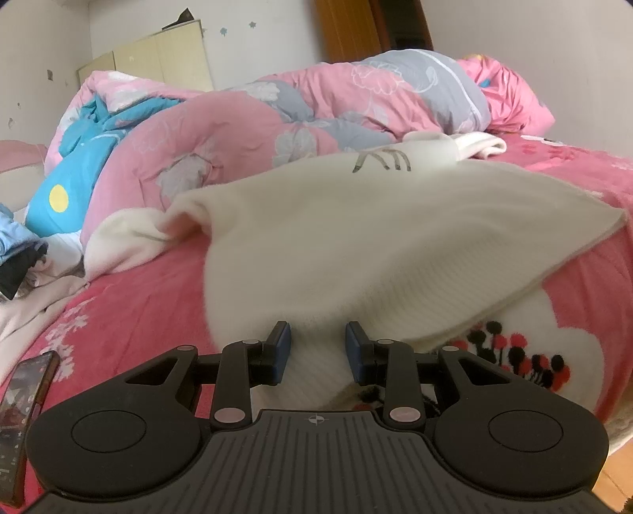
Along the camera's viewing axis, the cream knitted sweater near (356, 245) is 0.223 m out.
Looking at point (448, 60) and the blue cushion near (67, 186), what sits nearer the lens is the blue cushion near (67, 186).
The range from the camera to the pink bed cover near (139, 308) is 0.237 m.
